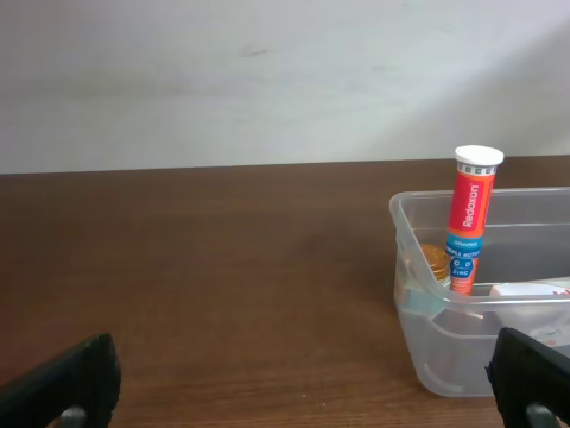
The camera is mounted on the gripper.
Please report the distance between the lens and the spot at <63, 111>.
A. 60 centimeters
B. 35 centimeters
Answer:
A.
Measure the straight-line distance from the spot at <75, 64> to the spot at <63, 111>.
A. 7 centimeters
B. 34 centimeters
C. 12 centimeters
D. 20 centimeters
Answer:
A.
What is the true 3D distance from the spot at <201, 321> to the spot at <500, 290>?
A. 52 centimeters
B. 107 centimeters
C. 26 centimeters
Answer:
C.
